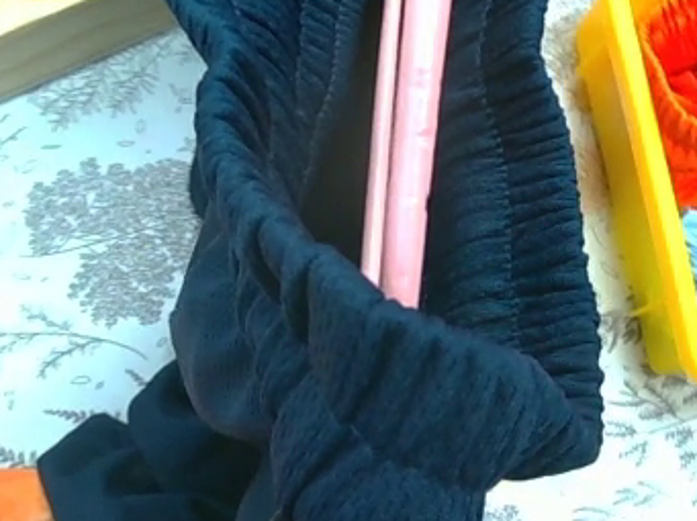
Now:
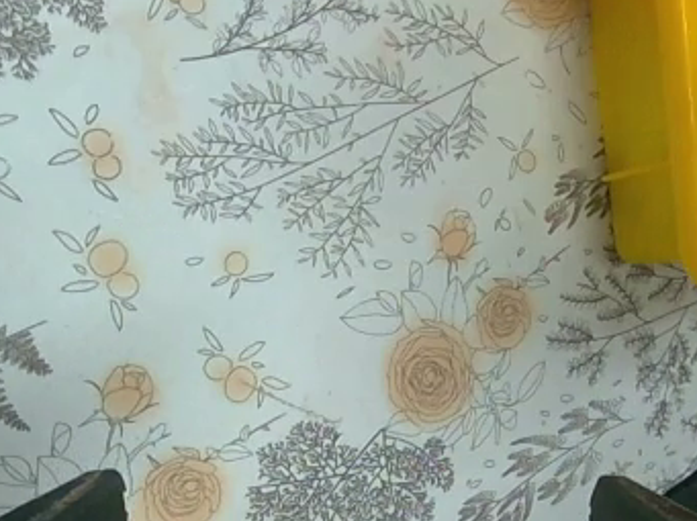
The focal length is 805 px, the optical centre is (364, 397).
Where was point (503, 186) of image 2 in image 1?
hidden
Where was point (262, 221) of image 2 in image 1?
hidden
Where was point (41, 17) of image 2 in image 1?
hidden
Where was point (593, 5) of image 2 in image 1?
[614, 196]
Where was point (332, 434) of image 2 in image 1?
hidden
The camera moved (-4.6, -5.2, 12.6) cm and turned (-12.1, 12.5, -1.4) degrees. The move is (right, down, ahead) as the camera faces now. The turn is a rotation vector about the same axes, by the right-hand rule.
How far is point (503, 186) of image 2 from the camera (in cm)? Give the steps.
Match in image 1: hidden, so can't triangulate
Depth by eye ≈ 32.6 cm
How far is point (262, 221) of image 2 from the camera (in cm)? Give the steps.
Match in image 1: hidden, so can't triangulate
Depth by eye ≈ 28.3 cm
